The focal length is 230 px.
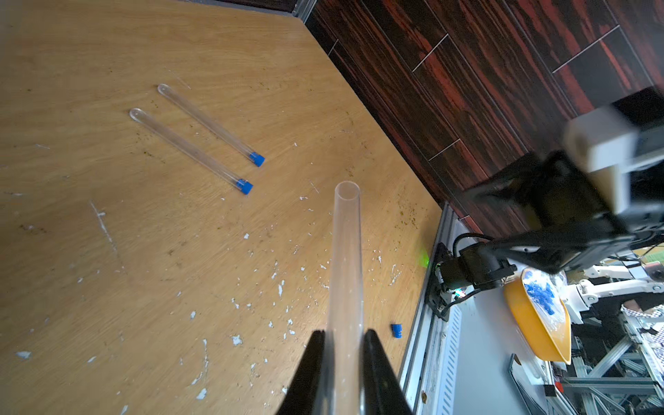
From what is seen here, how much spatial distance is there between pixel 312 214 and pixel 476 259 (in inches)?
13.44

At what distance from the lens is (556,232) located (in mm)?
222

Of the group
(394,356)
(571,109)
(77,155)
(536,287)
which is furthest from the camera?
(536,287)

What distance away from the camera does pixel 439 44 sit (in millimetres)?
597

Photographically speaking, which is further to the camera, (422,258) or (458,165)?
(458,165)

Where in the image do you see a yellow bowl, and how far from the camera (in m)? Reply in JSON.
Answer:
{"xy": [538, 334], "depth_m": 0.682}

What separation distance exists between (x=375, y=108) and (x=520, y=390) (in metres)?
0.798

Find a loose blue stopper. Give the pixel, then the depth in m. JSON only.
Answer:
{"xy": [396, 331], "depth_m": 0.414}

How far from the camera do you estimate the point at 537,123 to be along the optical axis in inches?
22.93

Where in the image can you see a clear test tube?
[346,251]

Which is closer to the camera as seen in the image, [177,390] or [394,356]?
[177,390]

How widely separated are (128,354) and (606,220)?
0.439 metres

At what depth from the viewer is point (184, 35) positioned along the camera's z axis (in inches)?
15.42

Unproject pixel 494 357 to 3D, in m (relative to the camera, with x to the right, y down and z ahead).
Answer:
(0.388, 0.346, 0.584)

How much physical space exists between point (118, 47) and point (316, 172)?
320 mm

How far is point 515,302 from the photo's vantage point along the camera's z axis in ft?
2.390

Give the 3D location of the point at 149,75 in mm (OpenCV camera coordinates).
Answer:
(-265, -175, 323)

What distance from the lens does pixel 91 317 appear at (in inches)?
7.84

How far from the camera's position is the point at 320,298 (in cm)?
34.6

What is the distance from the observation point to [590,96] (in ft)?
1.697
